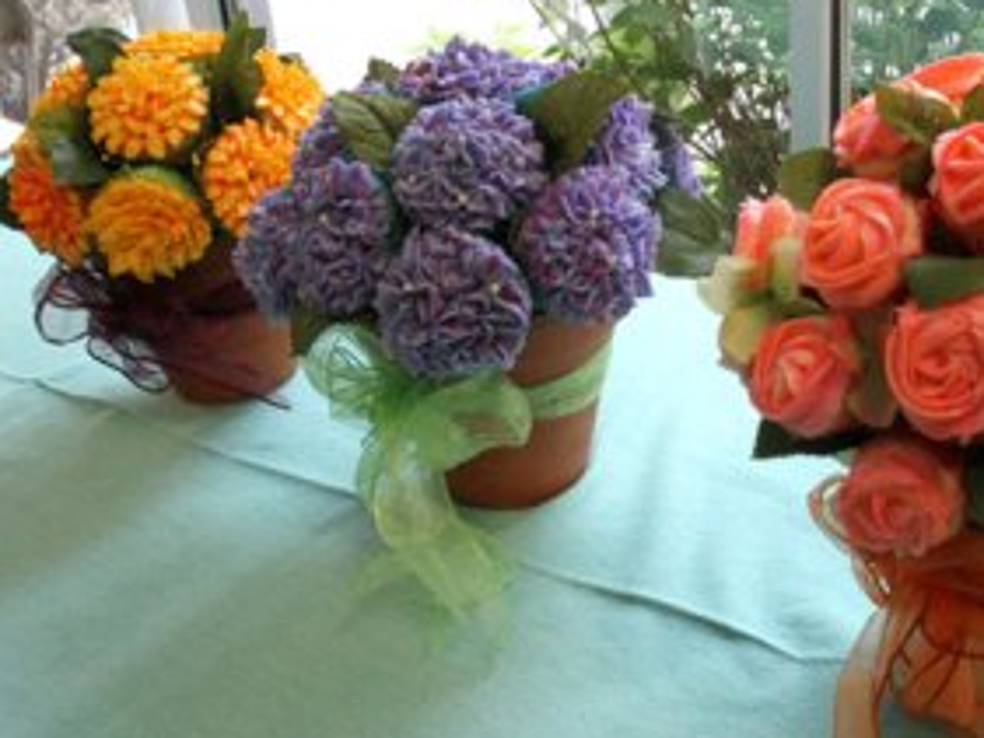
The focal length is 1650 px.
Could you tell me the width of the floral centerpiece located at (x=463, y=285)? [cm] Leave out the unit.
25.3
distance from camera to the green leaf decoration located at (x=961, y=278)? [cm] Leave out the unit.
60.4
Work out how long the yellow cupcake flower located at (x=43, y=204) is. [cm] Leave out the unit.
7.6
